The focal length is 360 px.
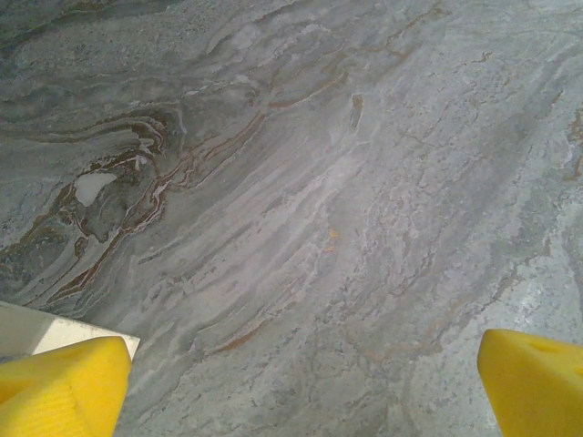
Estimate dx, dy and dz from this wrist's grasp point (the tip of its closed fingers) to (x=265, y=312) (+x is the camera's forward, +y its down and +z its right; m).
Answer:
(0.063, 0.006, -0.015)

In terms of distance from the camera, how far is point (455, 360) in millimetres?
145

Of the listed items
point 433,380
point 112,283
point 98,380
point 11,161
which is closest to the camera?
point 98,380

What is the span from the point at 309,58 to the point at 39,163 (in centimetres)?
16.6

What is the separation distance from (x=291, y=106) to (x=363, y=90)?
4.4 centimetres

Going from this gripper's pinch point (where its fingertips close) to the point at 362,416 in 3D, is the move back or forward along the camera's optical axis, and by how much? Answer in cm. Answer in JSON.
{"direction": "forward", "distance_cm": 4.5}

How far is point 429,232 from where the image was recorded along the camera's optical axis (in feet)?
0.556

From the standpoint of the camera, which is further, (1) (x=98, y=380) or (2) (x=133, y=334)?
(2) (x=133, y=334)

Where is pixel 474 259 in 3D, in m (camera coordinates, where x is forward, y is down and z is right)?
(0.163, 0.019, 0.082)

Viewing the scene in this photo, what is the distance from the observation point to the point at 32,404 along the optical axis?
0.061m

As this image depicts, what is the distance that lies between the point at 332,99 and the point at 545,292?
14.4 centimetres

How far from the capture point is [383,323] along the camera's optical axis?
0.500 ft

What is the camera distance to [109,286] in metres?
0.163

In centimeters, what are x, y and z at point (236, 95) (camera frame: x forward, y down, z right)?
(21.0, -7.3, -3.5)

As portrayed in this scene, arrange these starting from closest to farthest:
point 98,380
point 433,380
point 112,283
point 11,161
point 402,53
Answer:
point 98,380
point 433,380
point 112,283
point 11,161
point 402,53

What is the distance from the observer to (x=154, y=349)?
151 mm

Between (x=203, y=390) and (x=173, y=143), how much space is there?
126 millimetres

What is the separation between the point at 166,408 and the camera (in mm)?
141

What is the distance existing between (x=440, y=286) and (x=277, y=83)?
0.475 ft

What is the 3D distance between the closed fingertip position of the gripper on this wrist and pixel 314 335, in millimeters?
60

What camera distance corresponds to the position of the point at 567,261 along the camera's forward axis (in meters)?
0.161

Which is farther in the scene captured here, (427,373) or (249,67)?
(249,67)

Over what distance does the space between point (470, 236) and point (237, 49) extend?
0.177 m

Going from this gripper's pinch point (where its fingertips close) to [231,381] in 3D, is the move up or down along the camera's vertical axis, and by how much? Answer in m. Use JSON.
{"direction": "down", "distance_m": 0.031}

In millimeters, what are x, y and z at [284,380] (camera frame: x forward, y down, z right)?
(144, 65, -5)

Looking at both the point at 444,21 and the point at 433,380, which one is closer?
the point at 433,380

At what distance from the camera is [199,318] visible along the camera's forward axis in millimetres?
156
